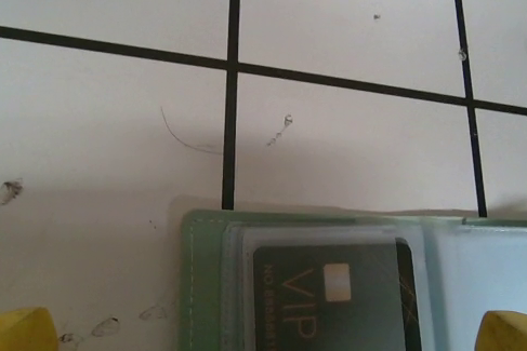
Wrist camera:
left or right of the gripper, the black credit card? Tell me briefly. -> Right, judging by the image.
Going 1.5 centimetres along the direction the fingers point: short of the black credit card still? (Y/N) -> Y
